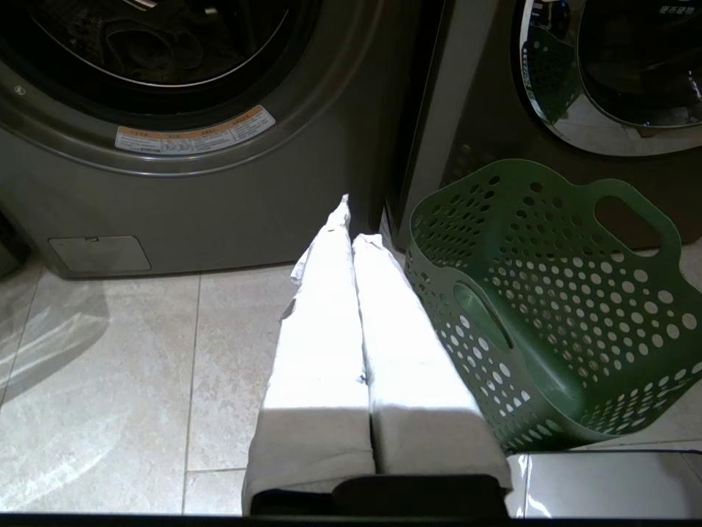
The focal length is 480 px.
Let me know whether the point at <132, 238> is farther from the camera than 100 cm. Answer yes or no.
No
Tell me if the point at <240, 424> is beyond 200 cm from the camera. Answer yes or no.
No
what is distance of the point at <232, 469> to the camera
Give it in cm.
74.5 cm from the camera.
